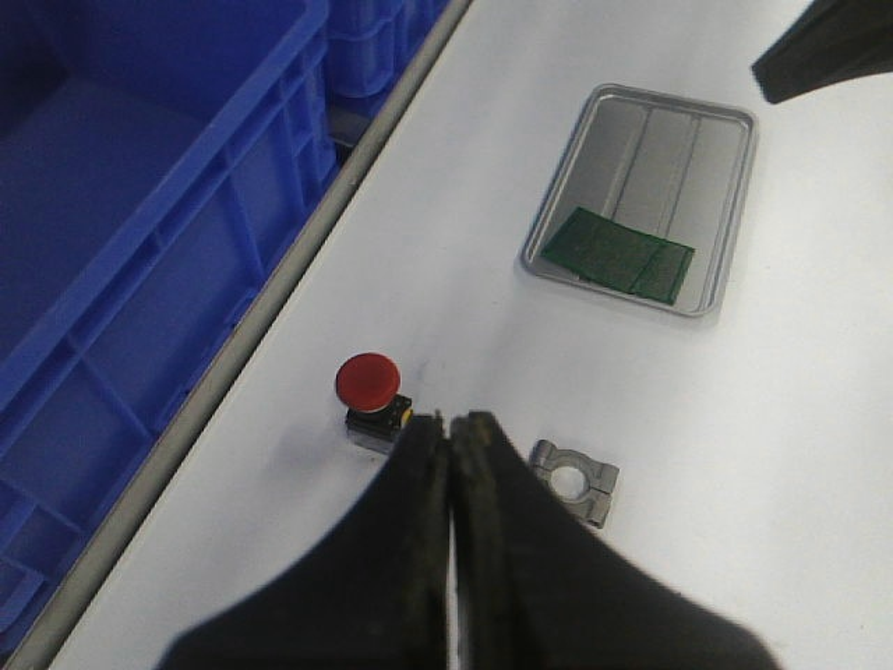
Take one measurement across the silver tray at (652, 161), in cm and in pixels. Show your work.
Real span ≈ 15.1 cm
Edges: (557, 170), (739, 219)
Span in the image = √((739 − 557)² + (219 − 170)²) = 188 px
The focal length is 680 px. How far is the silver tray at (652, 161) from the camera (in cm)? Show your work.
Depth = focal length × real span / span in the image = 680 × 15.1 / 188 = 54.6 cm
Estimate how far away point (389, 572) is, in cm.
7.1
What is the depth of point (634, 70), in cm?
66.8
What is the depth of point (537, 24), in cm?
71.8
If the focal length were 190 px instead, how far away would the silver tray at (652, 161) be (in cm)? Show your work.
Depth = focal length × real span / span in the image = 190 × 15.1 / 188 = 15.3 cm
